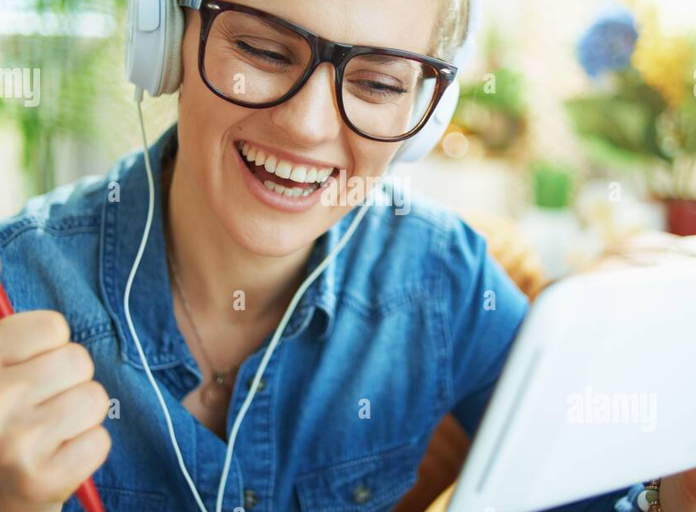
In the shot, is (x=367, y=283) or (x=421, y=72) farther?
(x=367, y=283)

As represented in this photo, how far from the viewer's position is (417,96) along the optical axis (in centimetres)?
66

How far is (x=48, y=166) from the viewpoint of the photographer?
175 cm

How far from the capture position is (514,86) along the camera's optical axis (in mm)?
2818

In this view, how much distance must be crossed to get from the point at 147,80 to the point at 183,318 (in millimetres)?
242

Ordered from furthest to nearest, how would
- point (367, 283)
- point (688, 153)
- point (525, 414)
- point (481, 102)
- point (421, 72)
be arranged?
point (481, 102) → point (688, 153) → point (367, 283) → point (421, 72) → point (525, 414)

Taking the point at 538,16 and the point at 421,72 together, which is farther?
the point at 538,16

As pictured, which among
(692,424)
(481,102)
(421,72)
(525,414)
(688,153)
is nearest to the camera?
(525,414)

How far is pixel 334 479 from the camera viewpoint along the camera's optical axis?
2.60 ft

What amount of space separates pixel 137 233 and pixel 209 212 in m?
0.07

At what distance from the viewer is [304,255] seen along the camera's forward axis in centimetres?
80

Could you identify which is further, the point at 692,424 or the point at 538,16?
the point at 538,16

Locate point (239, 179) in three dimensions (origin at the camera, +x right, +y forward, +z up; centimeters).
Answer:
(-9, 66, 6)

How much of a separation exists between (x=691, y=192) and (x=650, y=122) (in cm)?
23

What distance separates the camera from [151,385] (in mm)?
727

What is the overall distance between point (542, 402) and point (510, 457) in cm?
4

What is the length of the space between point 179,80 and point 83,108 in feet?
3.68

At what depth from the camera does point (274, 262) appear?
0.77 m

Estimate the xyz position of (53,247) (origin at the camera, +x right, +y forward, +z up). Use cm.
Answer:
(-27, 71, 1)

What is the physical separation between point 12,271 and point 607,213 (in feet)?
5.64

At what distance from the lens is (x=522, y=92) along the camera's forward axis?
285cm

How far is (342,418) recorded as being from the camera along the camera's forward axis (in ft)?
2.58

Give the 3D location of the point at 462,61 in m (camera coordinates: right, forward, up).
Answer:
(0.10, 0.70, 0.18)
